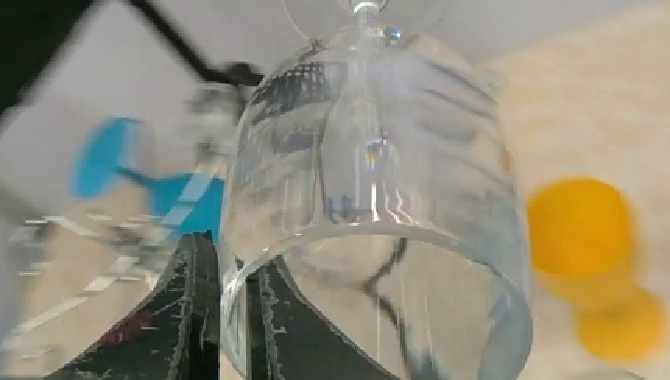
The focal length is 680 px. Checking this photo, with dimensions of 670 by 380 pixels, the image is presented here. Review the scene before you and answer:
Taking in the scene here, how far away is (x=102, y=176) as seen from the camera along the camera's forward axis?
0.512 metres

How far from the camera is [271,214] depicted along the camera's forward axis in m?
0.132

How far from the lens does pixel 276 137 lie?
146 millimetres

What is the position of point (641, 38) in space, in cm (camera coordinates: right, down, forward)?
(33.5, -16.9, 77.9)

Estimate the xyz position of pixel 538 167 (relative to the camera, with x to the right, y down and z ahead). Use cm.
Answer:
(21.3, -2.5, 74.7)

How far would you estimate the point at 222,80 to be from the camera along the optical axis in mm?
619

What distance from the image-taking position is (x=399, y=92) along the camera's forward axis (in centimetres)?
15.0

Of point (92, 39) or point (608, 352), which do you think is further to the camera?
point (92, 39)

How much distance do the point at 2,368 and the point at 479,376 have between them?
101.9cm

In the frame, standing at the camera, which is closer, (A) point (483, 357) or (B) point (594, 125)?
(A) point (483, 357)

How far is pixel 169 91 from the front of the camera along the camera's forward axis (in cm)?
92.5

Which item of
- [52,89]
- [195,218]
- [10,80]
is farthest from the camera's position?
[52,89]

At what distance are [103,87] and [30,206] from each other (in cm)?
35.8

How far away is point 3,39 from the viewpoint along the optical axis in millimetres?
433

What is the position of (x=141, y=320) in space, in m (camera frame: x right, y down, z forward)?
(-0.027, 0.018, 0.093)

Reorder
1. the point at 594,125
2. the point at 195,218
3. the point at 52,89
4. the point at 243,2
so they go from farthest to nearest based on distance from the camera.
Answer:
the point at 52,89, the point at 243,2, the point at 594,125, the point at 195,218

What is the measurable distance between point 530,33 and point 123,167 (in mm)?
549

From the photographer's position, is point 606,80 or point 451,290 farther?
point 606,80

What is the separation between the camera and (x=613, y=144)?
721mm

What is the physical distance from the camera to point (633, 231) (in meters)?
0.484

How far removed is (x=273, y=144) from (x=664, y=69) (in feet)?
2.307

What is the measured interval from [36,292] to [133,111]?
1.154 ft

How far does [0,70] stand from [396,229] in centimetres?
40.0
